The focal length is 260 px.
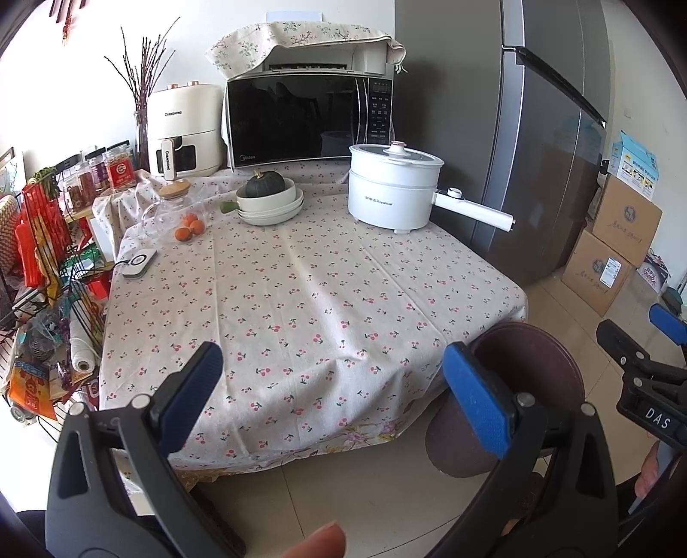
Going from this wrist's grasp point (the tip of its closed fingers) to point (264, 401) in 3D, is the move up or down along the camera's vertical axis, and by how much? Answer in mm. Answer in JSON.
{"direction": "down", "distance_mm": 114}

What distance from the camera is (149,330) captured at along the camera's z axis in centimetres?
34.0

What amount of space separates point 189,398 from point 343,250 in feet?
1.531

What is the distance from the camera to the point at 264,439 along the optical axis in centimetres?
27.1

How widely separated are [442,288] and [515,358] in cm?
23.2

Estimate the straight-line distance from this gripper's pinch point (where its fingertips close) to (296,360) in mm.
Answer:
216

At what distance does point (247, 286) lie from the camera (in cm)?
44.2

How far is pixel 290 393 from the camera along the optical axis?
10.94 inches

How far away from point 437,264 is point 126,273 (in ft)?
2.123

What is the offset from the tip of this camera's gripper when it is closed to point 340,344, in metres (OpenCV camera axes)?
(0.011, 0.063, 0.210)

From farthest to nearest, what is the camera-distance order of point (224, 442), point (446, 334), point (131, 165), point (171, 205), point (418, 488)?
1. point (131, 165)
2. point (171, 205)
3. point (418, 488)
4. point (446, 334)
5. point (224, 442)

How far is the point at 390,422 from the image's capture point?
0.362 metres

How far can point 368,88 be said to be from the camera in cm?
58.1

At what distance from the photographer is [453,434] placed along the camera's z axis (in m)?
0.352

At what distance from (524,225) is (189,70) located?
45.98 inches

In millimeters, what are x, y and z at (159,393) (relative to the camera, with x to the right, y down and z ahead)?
(-57, 41, 67)

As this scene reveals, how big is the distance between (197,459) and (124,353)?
0.194m

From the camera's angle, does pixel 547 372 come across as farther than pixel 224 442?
Yes

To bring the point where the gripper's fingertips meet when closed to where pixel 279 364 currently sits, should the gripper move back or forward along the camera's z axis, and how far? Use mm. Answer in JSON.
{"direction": "forward", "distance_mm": 189}

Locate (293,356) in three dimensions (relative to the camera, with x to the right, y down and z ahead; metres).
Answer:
(-0.050, 0.113, 0.330)

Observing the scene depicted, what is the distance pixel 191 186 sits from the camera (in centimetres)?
63.9

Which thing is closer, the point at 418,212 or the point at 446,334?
the point at 446,334

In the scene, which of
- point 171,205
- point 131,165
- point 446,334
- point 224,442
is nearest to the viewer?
point 224,442

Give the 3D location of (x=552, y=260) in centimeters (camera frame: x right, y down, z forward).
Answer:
(98.4, -4.2, 87.7)

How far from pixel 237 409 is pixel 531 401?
0.286 metres

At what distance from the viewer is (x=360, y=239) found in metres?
0.570

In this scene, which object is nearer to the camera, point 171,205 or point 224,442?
point 224,442
